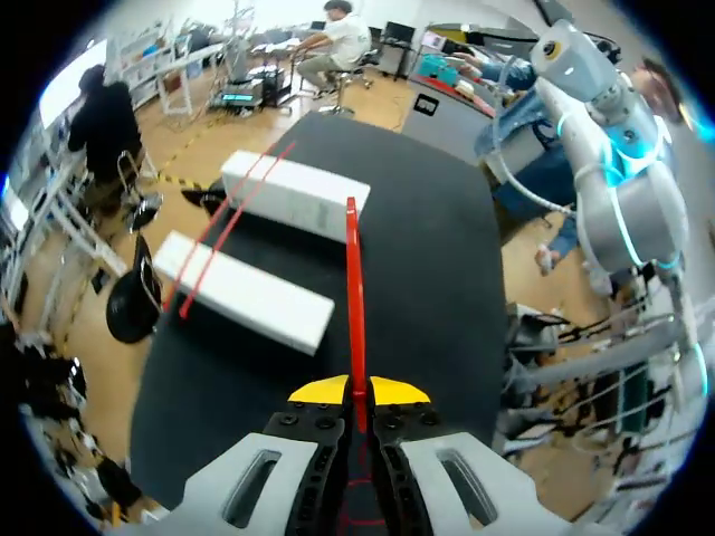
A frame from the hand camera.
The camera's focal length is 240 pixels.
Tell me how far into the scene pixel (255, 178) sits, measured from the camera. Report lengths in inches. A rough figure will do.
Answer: It's 14 in away.
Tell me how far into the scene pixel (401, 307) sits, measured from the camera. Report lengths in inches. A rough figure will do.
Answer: It's 17 in away.
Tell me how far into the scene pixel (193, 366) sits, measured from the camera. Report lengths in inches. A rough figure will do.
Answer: It's 11 in away.
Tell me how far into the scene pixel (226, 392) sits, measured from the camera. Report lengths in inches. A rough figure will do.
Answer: It's 11 in away.
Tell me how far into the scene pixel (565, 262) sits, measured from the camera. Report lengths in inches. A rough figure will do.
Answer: It's 81 in away.
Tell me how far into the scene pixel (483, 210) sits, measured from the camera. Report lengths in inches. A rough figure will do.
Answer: It's 25 in away.
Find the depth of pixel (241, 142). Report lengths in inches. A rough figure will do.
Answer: The depth is 64 in.
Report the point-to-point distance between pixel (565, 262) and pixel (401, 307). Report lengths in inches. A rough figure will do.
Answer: Somewhere around 113 in.
